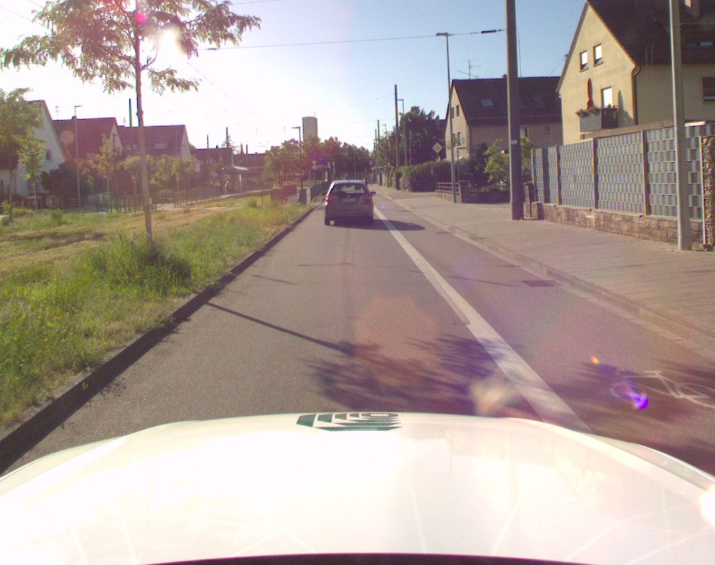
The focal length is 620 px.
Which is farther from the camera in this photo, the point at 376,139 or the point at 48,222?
the point at 376,139

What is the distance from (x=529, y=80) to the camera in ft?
195

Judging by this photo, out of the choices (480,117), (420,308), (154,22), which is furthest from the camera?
(480,117)

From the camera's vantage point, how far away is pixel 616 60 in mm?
32028

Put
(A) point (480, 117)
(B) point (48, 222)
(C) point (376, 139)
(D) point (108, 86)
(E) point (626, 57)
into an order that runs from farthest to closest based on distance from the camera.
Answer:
(C) point (376, 139), (A) point (480, 117), (E) point (626, 57), (B) point (48, 222), (D) point (108, 86)

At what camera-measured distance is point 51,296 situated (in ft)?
24.5

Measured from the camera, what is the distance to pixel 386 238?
16177 mm

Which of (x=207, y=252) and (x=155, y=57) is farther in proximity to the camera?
(x=207, y=252)

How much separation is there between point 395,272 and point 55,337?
5893mm

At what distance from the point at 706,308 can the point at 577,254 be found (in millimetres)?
4382

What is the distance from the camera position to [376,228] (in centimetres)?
1940

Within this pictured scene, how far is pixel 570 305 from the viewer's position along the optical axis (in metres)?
7.69

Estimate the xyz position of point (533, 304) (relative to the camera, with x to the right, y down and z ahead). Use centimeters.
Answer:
(210, 23, 764)

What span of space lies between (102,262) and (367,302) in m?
4.30

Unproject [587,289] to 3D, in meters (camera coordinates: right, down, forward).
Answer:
(3.05, 0.05, 8.49)

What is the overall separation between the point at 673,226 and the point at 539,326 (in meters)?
6.27

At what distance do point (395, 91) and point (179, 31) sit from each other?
56.3 meters

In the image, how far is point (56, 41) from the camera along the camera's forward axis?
8.15 metres

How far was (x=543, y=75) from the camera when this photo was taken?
5971 centimetres

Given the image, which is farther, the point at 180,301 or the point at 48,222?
the point at 48,222

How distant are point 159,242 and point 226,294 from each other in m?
1.90

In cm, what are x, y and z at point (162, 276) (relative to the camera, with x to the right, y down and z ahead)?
(-264, -10, 842)

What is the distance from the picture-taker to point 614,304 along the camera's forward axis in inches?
303
